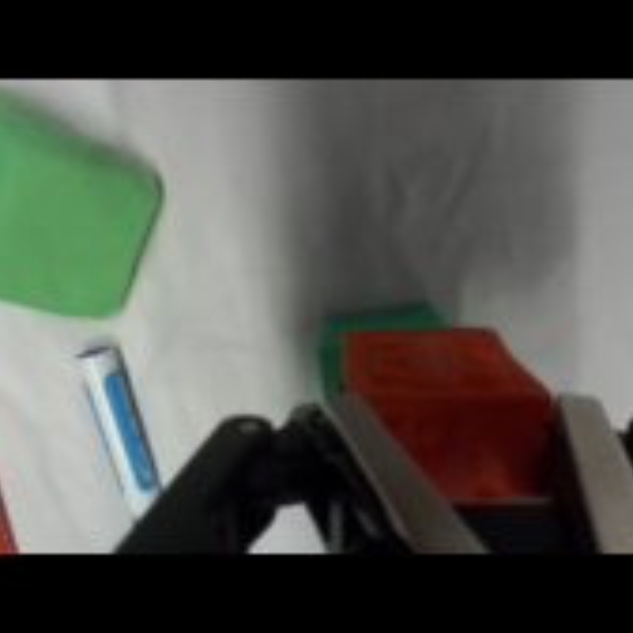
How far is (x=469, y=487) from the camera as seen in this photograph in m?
0.116

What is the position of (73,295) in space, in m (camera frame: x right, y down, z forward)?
(-0.111, -0.009, 0.213)

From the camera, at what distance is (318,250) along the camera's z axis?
0.725 feet

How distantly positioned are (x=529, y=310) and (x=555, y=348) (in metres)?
0.024

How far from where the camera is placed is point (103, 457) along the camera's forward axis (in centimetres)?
25.4

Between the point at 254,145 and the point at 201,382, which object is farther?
the point at 201,382

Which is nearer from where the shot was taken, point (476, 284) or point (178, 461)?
point (476, 284)

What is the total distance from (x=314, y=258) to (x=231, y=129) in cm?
7.0

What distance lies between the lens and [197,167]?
8.57 inches

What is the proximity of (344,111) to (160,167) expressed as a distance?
0.296ft

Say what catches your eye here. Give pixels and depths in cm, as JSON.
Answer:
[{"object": "red cube", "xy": [446, 405], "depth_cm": 11.2}]

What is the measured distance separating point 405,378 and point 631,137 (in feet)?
0.560

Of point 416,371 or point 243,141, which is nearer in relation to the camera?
point 416,371

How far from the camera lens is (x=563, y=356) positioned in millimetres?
222

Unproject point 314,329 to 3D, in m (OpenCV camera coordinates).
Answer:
(-0.001, 0.007, 0.229)

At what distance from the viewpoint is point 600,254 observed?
21.1 cm

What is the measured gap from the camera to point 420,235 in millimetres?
216

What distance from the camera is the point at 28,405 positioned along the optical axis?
25.1 cm
